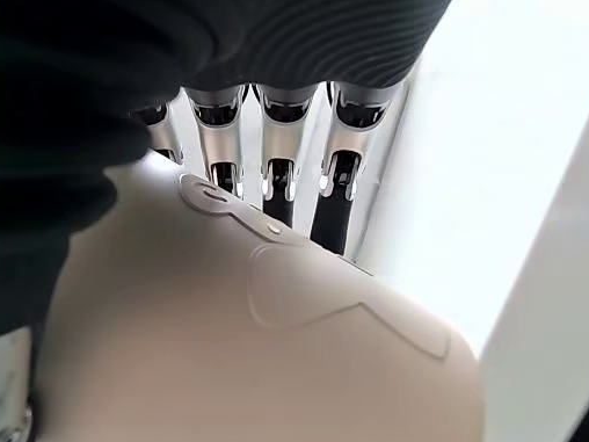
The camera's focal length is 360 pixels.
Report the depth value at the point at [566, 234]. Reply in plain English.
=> Measured from the camera, the point at [566, 234] is 16.8 centimeters away.
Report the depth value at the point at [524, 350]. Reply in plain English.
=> Measured from the camera, the point at [524, 350] is 19.0 centimeters away.
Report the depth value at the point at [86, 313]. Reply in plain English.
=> Measured from the camera, the point at [86, 313] is 7.1 centimeters away.
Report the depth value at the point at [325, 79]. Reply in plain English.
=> Measured from the camera, the point at [325, 79] is 9.1 centimeters away.
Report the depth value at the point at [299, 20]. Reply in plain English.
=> Measured from the camera, the point at [299, 20] is 6.9 centimeters away.
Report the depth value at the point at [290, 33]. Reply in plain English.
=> Measured from the camera, the point at [290, 33] is 7.2 centimeters away.
